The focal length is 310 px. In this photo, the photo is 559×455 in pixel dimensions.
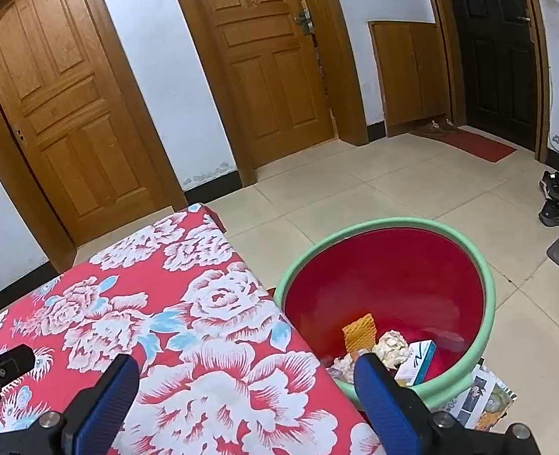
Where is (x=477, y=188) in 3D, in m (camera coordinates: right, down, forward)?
(1.067, -0.251, 1.396)

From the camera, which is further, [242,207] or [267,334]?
[242,207]

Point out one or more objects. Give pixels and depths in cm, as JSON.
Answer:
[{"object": "green-rimmed red plastic basin", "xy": [486, 299], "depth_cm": 24.5}]

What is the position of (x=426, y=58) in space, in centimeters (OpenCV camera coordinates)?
(116.9, -135.3, 193.9)

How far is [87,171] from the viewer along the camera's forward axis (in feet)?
5.504

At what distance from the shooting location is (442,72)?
203.0 cm

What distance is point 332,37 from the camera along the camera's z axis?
1755 millimetres

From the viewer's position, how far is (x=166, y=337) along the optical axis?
276 millimetres

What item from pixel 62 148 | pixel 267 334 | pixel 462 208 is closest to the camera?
pixel 267 334

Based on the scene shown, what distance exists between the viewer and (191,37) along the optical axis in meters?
1.400

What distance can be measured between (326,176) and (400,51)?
117.8 centimetres

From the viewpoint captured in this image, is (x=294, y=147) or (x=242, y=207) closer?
(x=242, y=207)

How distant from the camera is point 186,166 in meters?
1.721

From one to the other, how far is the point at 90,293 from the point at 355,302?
1.323 feet

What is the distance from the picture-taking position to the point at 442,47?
1912 mm

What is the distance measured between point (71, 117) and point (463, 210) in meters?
2.213

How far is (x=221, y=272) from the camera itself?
13.61 inches

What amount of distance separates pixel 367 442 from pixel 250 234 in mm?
1322
